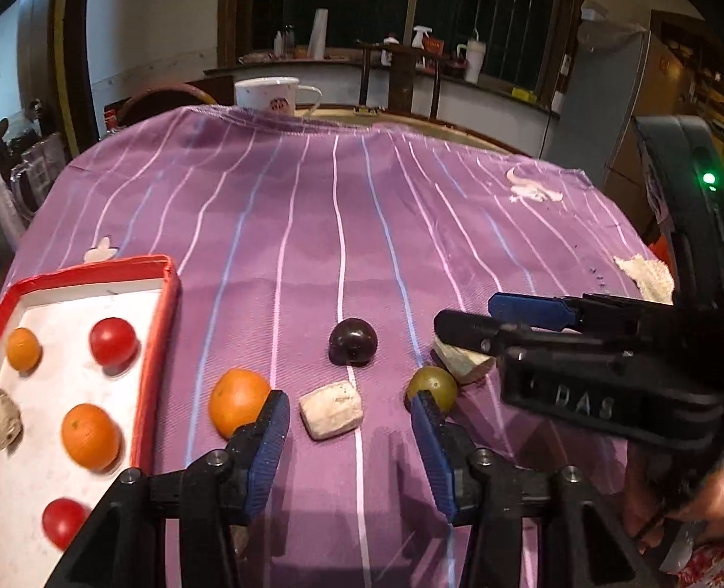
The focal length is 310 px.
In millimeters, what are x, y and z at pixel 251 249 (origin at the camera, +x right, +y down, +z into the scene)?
(-87, -36, 234)

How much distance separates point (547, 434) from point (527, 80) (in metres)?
2.030

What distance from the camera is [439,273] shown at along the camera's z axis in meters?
0.241

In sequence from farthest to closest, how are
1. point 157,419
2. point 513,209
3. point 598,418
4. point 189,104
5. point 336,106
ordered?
point 189,104
point 336,106
point 513,209
point 157,419
point 598,418

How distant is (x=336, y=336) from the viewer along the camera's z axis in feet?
0.557

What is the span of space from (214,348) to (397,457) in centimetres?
12.3

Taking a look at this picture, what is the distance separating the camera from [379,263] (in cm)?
24.0

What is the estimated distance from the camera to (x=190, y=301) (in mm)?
194

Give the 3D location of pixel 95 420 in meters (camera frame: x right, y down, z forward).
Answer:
(-0.133, 0.060, 0.100)

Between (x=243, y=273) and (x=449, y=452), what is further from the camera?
(x=243, y=273)

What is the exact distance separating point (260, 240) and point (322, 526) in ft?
0.693

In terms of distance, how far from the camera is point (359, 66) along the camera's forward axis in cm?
121.5

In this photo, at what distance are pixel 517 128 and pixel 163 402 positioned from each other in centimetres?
194.1

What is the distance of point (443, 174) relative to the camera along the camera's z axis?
1.320 feet

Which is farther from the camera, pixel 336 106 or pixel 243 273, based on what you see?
pixel 336 106

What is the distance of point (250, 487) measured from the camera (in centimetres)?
6.0

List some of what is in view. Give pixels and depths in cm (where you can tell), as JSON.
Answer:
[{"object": "dark plum", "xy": [352, 342], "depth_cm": 16.7}, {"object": "beige rag", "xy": [648, 275]}, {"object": "white cup", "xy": [267, 95], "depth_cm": 37.5}, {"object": "green fruit", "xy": [432, 387]}, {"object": "red-rimmed white tray", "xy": [159, 301], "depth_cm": 15.4}, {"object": "pale chunk", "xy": [331, 409], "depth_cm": 13.5}]

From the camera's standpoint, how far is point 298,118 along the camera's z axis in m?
0.429
